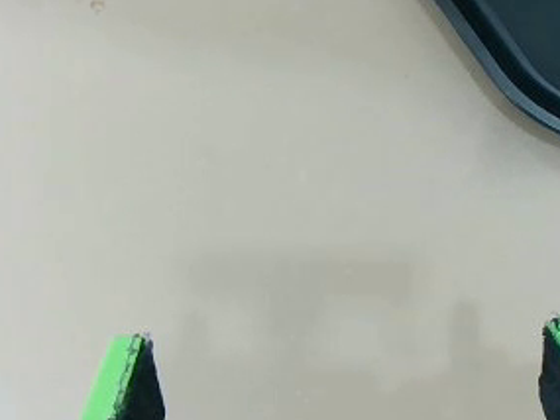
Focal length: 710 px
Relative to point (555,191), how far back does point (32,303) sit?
4.3 centimetres
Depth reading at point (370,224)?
24.7 centimetres
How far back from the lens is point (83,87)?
27.3 centimetres
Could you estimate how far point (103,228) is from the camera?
27.0 centimetres
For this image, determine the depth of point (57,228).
27.4 centimetres
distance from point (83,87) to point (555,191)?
18.2 centimetres
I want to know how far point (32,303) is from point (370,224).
13.9 centimetres
